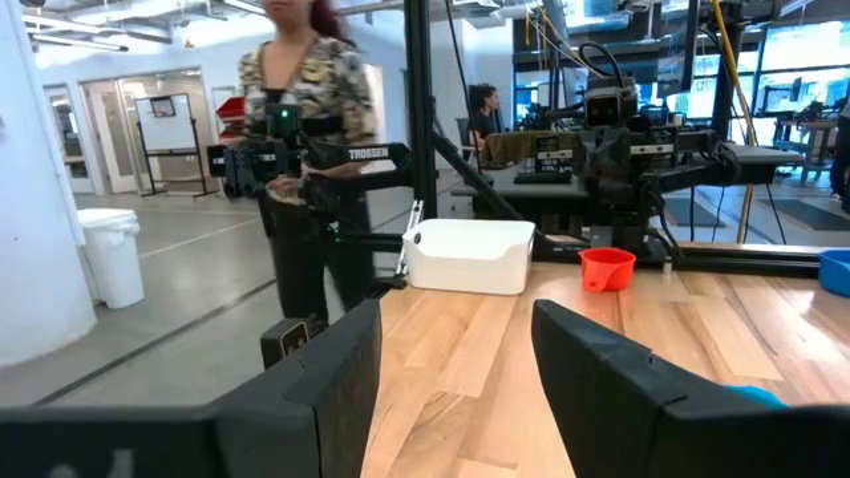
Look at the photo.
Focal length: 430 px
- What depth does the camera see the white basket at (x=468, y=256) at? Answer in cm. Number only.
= 63.0
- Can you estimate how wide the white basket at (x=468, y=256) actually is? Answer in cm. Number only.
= 18.5
